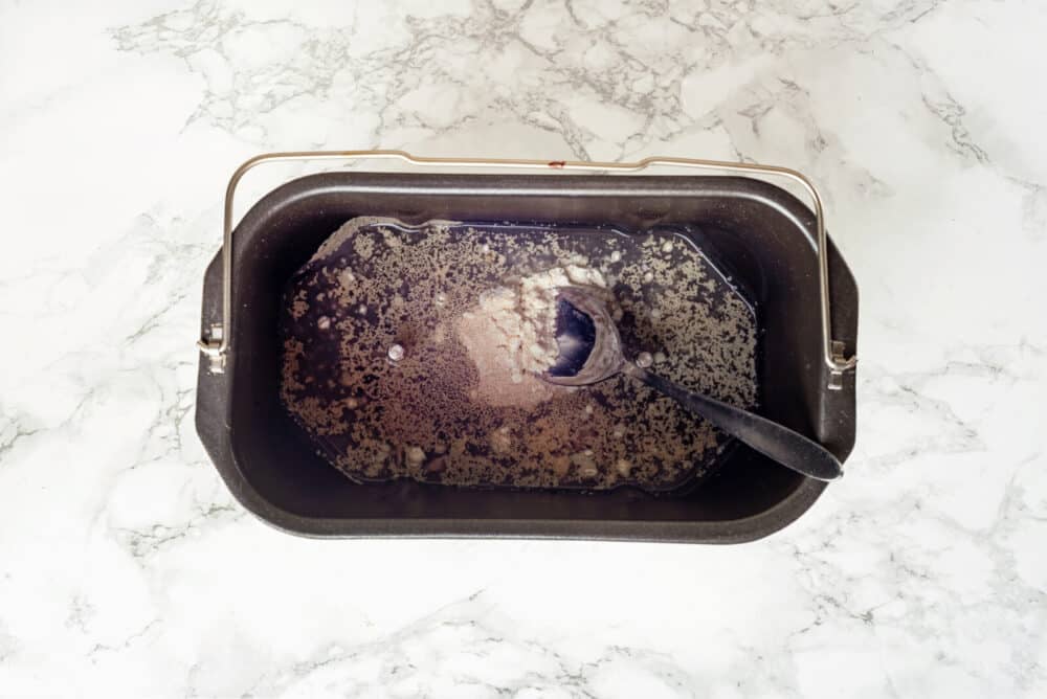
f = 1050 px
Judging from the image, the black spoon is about 11.5 centimeters long.
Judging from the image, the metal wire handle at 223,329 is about 19.3 centimeters long.
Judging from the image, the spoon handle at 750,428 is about 7.8 centimeters long.
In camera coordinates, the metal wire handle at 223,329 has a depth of 33.5 centimeters.
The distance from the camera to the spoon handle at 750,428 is 34.6 centimeters.
